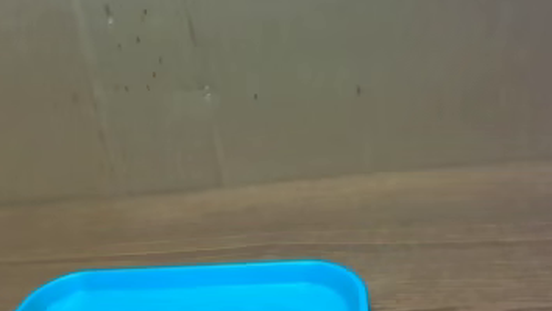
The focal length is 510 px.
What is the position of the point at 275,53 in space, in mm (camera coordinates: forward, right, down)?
(582, -4, -111)

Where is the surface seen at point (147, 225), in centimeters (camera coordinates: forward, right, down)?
(56.6, -14.9, 8.1)

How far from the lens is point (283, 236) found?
50.3cm

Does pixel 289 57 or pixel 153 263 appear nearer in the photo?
pixel 153 263

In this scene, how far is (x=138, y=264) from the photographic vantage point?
489 mm

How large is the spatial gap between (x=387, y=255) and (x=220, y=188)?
25.5 centimetres

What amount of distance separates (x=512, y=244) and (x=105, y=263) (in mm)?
371

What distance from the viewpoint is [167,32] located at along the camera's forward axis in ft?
1.925

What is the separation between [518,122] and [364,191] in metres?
0.172

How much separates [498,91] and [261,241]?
0.291m

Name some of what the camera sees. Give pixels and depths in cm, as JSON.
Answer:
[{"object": "cardboard wall", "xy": [197, 49], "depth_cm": 59.0}]

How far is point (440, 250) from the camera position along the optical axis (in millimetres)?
447

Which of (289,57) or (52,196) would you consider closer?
(289,57)

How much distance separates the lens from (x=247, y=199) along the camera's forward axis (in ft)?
1.961

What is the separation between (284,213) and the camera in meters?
0.550

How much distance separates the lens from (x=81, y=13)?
1.935 feet

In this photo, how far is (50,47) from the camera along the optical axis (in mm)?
609

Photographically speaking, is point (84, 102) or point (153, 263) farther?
point (84, 102)
